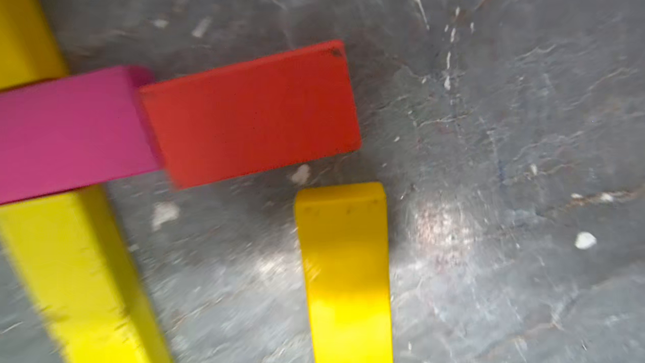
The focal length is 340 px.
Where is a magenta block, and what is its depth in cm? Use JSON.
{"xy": [41, 136], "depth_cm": 9.9}
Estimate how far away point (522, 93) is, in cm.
11.6
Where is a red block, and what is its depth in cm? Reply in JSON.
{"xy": [253, 113], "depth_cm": 9.9}
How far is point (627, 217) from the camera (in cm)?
13.2
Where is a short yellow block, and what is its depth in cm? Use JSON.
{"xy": [346, 301], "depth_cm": 12.1}
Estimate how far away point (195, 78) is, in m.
0.096
